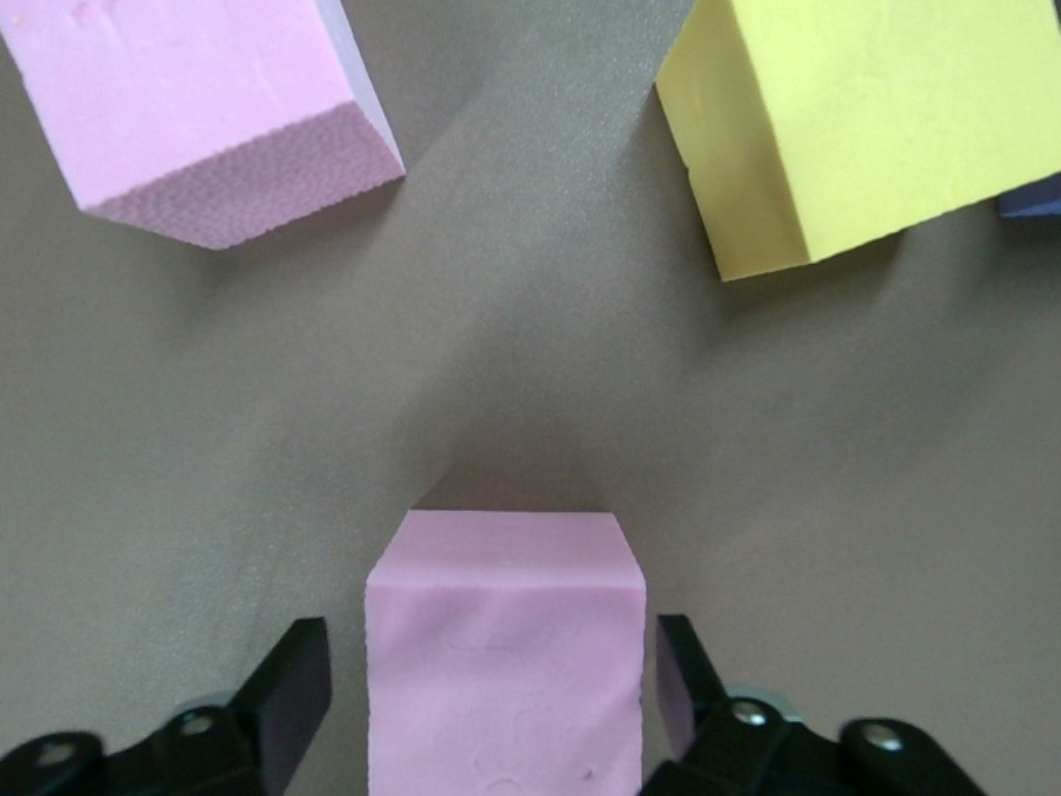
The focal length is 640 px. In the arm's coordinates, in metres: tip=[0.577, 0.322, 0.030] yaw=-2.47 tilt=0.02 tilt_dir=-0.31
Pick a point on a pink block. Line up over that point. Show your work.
Pink block: pixel (506, 617)
Spot straight below the gripper: (492, 634)
Error right in the image ≈ 0.005 m
Error up in the image ≈ 0.015 m
Image right, in the arm's axes = (cos(yaw), sin(yaw)) = (cos(-2.47), sin(-2.47)) = (-0.783, -0.622)
Image up, in the arm's axes = (-sin(yaw), cos(yaw)) = (0.622, -0.783)
Move = error right * image right + error up * image up = 0.005 * (-0.783, -0.622) + 0.015 * (0.622, -0.783) = (0.005, -0.015) m
Target = tip + move = (0.577, 0.322) + (0.005, -0.015) = (0.582, 0.307) m
Distance to move = sqrt(0.005^2 + (-0.015)^2) = 0.016 m
Lined up before moving (within 0.02 m)? 0.016 < 0.02, so yes
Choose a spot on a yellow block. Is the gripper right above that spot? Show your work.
Yellow block: pixel (838, 123)
Spot straight below the gripper: (492, 634)
Error right in the image ≈ 0.073 m
Error up in the image ≈ 0.117 m
Image right, in the arm's axes = (cos(yaw), sin(yaw)) = (cos(-2.47), sin(-2.47)) = (-0.783, -0.622)
Image up, in the arm's axes = (-sin(yaw), cos(yaw)) = (0.622, -0.783)
Move = error right * image right + error up * image up = 0.073 * (-0.783, -0.622) + 0.117 * (0.622, -0.783) = (0.016, -0.137) m
Target = tip + move = (0.577, 0.322) + (0.016, -0.137) = (0.593, 0.185) m
Distance to move = sqrt(0.016^2 + (-0.137)^2) = 0.138 m
Lined up (within 0.02 m)? 0.138 >= 0.02, so no
